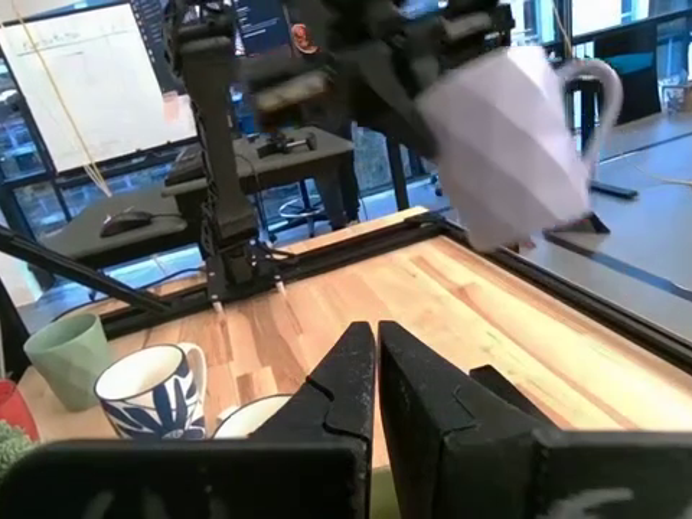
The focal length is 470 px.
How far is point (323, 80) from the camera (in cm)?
28.9
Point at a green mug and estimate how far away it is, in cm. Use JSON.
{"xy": [68, 352], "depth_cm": 55.1}
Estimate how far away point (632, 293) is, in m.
2.062
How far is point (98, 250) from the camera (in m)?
1.046
